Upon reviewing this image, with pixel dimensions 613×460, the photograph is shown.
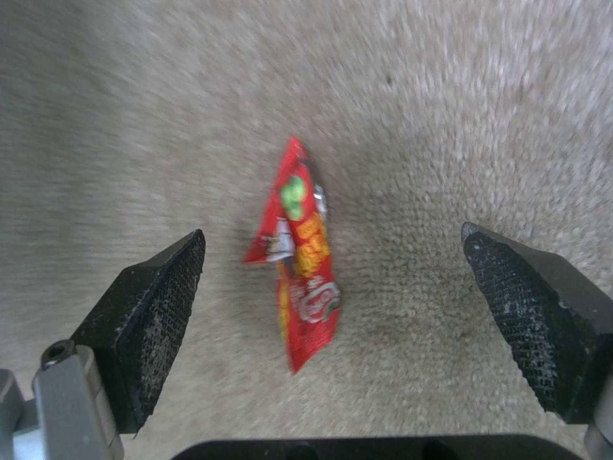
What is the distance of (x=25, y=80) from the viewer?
16.4 cm

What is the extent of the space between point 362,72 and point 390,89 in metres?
0.014

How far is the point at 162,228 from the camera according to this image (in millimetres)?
167

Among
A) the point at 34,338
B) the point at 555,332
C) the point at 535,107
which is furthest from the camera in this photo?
the point at 34,338

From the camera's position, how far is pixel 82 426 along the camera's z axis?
0.060m

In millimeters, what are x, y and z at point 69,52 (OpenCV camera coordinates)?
(-123, -69, 159)

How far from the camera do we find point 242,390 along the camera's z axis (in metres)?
0.176

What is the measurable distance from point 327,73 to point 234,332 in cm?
11.2

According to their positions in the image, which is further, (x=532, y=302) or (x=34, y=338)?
(x=34, y=338)

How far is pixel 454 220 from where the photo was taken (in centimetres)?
14.8

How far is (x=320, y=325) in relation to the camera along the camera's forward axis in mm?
159

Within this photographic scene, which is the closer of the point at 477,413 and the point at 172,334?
the point at 172,334

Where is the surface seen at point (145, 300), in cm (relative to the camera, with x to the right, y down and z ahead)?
(-4.4, 1.4, 8.3)

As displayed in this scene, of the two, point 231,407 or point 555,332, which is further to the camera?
point 231,407

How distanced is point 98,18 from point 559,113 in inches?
8.67

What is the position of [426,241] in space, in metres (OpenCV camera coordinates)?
(0.057, 0.004, 0.151)

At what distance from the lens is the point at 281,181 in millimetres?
150

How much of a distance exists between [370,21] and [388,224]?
71 mm

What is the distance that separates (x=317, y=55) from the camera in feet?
0.474

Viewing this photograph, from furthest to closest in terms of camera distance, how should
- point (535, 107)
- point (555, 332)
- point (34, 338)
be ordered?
point (34, 338) > point (535, 107) > point (555, 332)

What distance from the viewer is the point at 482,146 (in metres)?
0.141

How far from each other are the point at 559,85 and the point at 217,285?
0.577 feet
